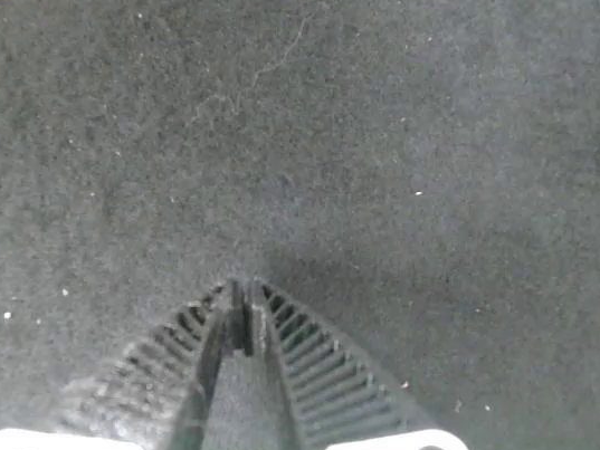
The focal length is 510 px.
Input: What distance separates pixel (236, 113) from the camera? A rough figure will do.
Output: In camera coordinates, pixel (236, 113) has a depth of 6 inches.
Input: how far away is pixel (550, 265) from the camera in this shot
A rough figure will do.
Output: Looking through the camera, pixel (550, 265) is about 6 inches away.
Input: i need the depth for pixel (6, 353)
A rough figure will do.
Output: Pixel (6, 353) lies at roughly 6 inches from the camera.
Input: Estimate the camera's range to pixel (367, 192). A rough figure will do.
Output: The camera sees pixel (367, 192) at a depth of 6 inches.
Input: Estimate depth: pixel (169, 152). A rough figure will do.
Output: Pixel (169, 152) is at a depth of 6 inches.
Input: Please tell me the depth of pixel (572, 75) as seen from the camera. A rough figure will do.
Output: By my estimate, pixel (572, 75) is 6 inches from the camera.
